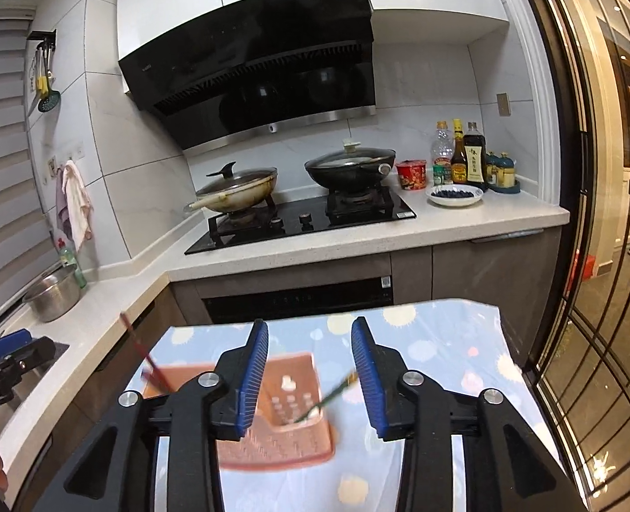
- Measured from the camera, is the point at 343,364 farther than the point at 113,309? (yes/no)
= No
- Give me the range from the camera to the point at 457,70. In centimetres, please. Roughly is fine.
= 94
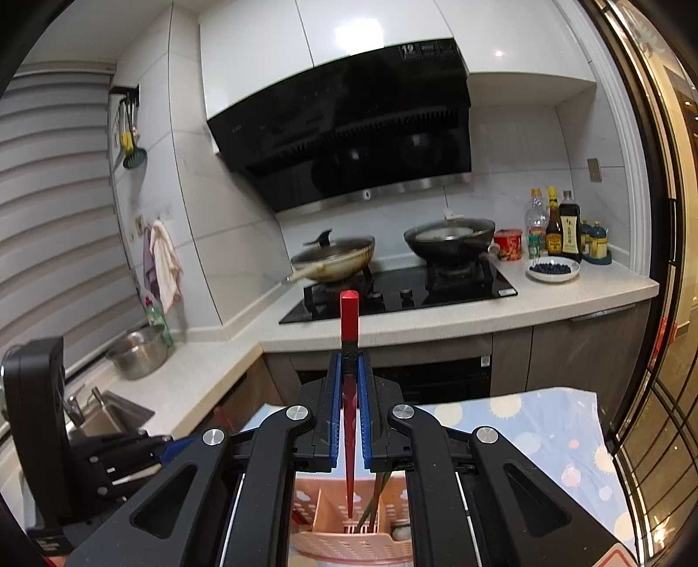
- Measured from the camera, is the point at 406,313 farther than the point at 261,264? (yes/no)
= No
- Give me the range from the camera to the point at 271,90. In centimetres, please. Roughly is fine.
= 68
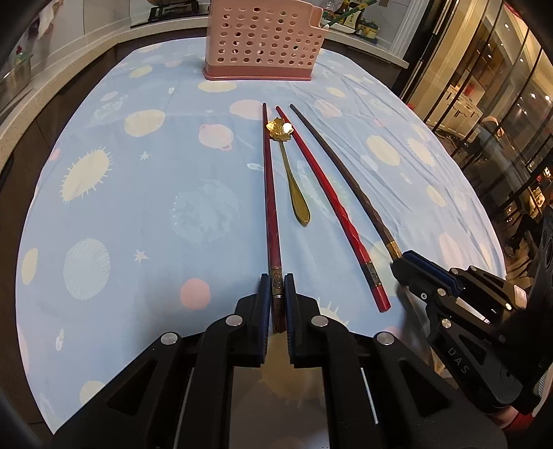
- Measured from the camera, is the point at 187,161 farther than the point at 147,237? (yes/no)
= Yes
- Give me the range from the camera to the point at 354,294. In centimetres, please. Roughly is fine.
= 14
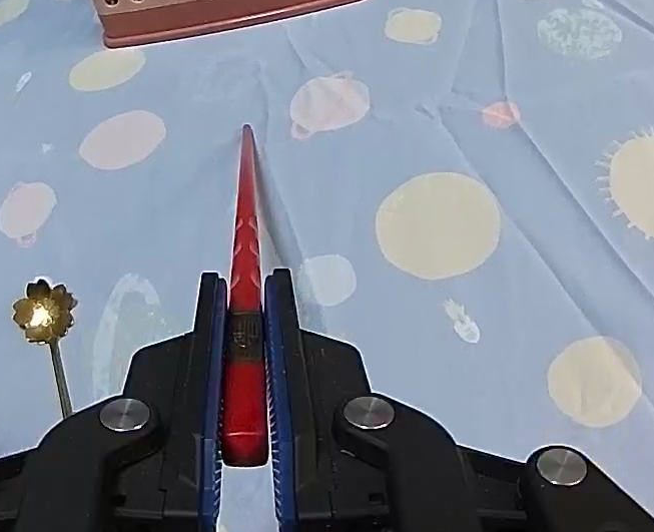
- Measured from the camera, is the point at 200,428 farther than the point at 285,328? (yes/no)
= No
- Give me the range from the camera to the point at 165,394. In centimetres, please. Roughly is fine.
= 9
